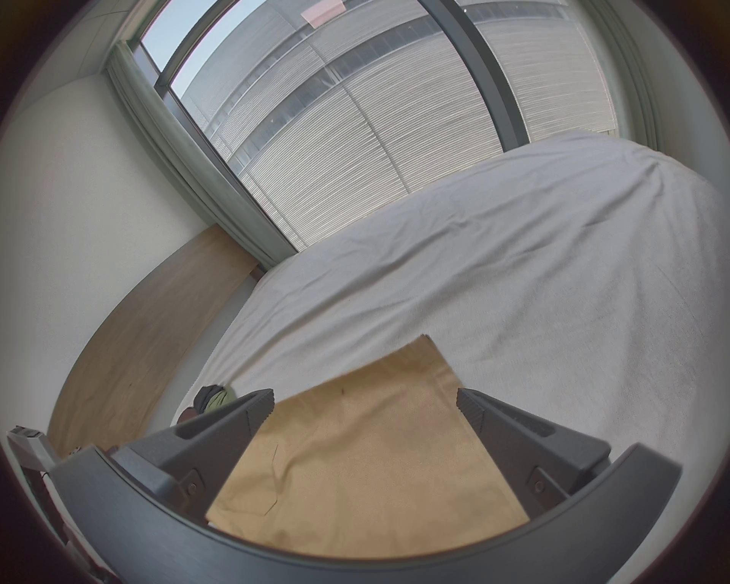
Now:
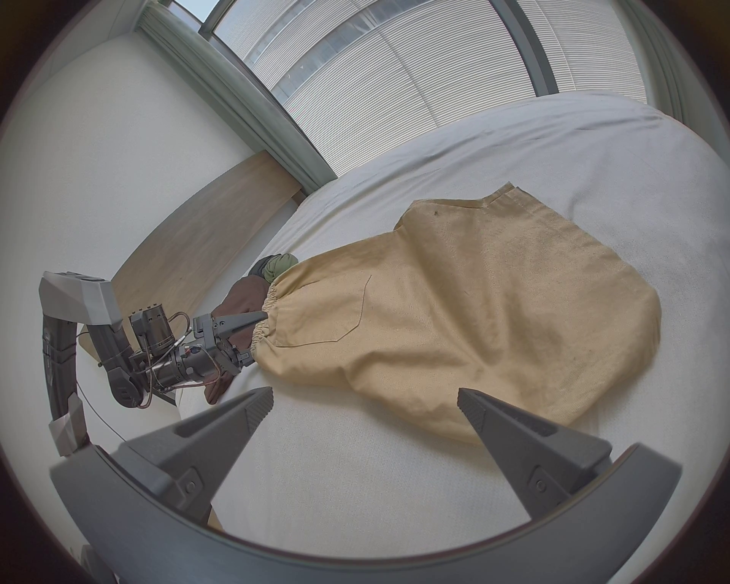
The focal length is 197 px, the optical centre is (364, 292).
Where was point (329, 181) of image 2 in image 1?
[287, 257]
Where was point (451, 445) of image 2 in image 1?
out of view
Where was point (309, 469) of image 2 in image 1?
out of view
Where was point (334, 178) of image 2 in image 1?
[293, 253]
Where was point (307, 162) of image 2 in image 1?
[261, 238]
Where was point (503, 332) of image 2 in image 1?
out of view
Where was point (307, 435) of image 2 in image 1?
out of view
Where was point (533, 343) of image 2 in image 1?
out of view
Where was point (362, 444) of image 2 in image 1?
out of view
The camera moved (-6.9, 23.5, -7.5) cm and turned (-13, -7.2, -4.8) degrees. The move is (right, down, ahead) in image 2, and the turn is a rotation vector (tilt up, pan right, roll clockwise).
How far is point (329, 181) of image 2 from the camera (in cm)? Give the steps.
Match in image 1: (287, 257)
Lens distortion: too large to triangulate
Estimated depth ~ 123.3 cm
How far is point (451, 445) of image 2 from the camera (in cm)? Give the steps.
Match in image 1: out of view, so can't triangulate
Estimated depth ~ 11.2 cm
